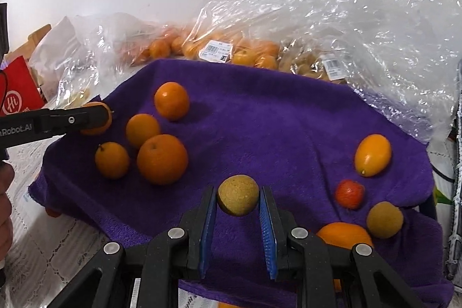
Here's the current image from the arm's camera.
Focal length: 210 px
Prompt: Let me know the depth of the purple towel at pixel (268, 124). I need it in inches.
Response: 8.3 in.

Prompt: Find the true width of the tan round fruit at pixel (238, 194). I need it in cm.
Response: 2.3 cm.

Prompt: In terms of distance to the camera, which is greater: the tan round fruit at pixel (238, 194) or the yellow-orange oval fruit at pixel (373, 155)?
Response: The yellow-orange oval fruit.

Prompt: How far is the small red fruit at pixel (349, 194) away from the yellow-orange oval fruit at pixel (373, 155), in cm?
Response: 4.5 cm.

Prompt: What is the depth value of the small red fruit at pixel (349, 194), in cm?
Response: 13.2 cm.

